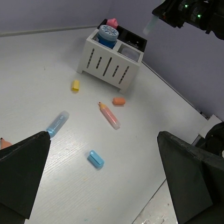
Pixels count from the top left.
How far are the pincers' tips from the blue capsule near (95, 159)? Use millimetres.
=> roughly 314 millimetres
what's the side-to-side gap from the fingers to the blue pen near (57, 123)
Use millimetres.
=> Estimate: 133 millimetres to the left.
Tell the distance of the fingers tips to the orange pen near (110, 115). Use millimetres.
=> approx 415 millimetres
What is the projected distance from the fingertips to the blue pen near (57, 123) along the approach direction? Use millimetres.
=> The blue pen near (57, 123) is 202 millimetres ahead.
